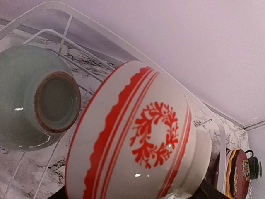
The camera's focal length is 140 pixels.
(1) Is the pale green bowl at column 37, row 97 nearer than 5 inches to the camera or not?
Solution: yep
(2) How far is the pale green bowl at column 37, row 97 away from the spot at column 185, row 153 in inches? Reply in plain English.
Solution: The segment joining the pale green bowl at column 37, row 97 and the spot at column 185, row 153 has a length of 4.0 inches.
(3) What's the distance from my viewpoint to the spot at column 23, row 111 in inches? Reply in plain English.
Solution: From the viewpoint of this photo, the spot at column 23, row 111 is 3.1 inches away.
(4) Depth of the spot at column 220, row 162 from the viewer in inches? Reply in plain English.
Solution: The camera's distance to the spot at column 220, row 162 comes out to 6.6 inches.
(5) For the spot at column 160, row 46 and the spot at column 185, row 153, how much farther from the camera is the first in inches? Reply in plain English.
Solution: With the spot at column 185, row 153 set to zero depth, the spot at column 160, row 46 sits at 8.1 inches.
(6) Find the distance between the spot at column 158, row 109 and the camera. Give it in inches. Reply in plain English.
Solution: In camera coordinates, the spot at column 158, row 109 has a depth of 2.4 inches.
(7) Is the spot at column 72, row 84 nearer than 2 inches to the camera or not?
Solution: nope
